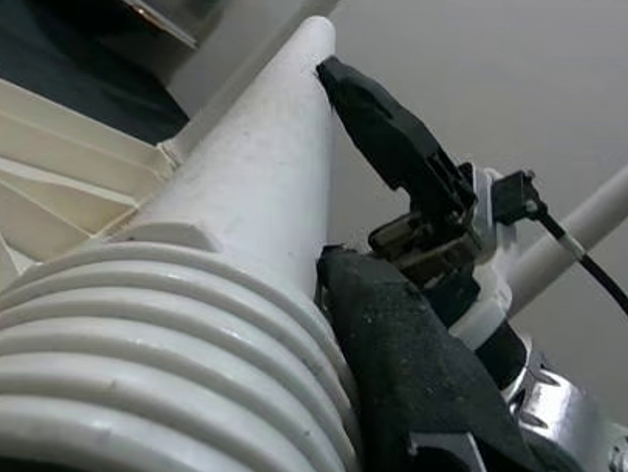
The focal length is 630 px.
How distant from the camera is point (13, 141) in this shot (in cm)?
45.9

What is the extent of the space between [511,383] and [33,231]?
28.7 cm

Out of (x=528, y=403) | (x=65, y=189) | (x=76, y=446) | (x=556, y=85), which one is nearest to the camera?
(x=76, y=446)

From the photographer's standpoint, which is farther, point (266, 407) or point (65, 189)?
point (65, 189)

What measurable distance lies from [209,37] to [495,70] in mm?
459

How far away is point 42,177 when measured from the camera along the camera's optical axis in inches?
18.37

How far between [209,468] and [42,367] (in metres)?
0.022

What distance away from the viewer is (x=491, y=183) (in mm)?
289

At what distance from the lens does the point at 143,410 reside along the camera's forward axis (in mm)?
66

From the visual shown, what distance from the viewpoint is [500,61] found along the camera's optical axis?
0.865 metres

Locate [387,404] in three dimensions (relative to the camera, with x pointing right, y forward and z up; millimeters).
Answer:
(8, 72, -19)

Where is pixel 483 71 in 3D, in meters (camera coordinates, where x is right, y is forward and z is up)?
(0.227, 0.870, 0.222)

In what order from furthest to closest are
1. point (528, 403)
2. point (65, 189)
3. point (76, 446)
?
point (65, 189), point (528, 403), point (76, 446)

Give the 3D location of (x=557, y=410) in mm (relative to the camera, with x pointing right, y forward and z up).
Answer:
(99, 267, -72)

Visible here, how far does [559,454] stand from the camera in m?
0.250

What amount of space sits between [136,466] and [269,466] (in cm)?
1.5

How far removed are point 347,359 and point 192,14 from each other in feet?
3.288

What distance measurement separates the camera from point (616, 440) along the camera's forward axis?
0.275m

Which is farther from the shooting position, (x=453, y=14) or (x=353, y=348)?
(x=453, y=14)

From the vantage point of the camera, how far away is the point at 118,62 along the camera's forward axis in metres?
0.915

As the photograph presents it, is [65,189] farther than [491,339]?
Yes

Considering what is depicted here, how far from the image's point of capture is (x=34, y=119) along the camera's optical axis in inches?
18.62

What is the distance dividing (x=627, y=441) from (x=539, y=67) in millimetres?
667
